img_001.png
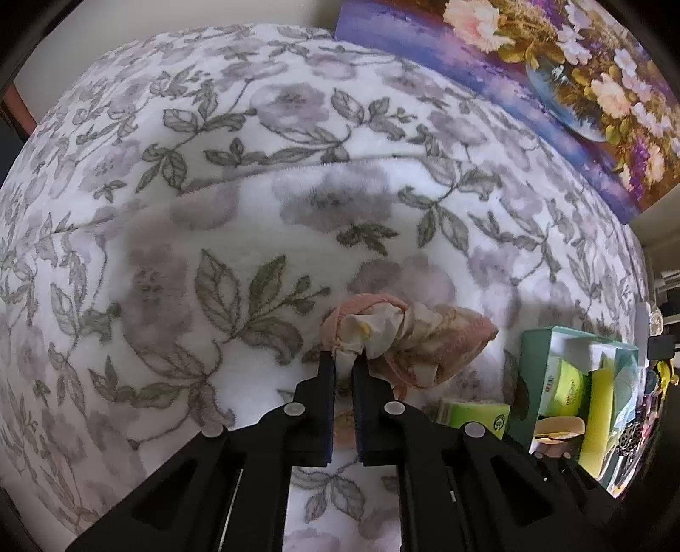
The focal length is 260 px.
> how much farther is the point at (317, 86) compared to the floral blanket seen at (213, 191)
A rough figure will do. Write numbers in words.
Five centimetres
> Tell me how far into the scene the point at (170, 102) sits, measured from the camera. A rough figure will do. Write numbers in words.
Sixteen centimetres
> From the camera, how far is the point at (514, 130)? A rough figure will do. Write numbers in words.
Twenty-two centimetres
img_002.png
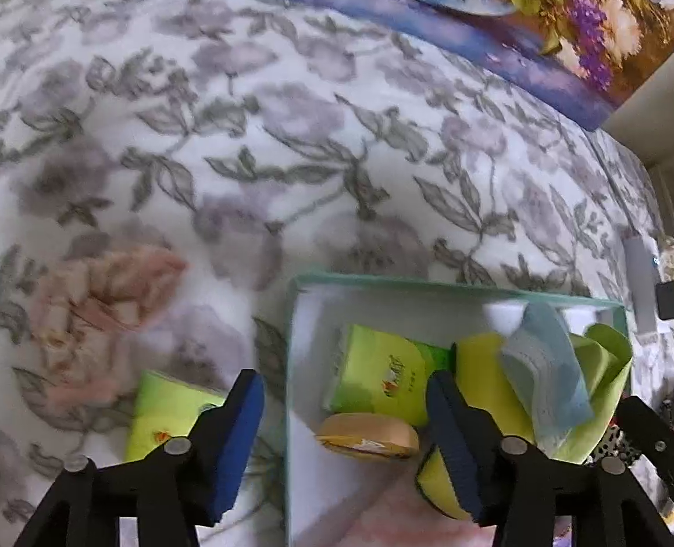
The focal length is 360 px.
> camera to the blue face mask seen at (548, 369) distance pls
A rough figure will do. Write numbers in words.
Fourteen centimetres
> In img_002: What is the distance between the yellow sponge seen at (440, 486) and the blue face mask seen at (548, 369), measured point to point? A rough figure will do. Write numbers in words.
Seven centimetres
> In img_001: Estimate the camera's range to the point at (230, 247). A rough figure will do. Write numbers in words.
Fourteen centimetres
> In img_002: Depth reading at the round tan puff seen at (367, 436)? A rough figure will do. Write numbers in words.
Fourteen centimetres
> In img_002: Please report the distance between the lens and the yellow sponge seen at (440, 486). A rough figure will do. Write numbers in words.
Thirteen centimetres
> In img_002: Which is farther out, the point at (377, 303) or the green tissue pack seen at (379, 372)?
The point at (377, 303)
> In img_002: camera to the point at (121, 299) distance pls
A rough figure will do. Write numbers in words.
Fifteen centimetres
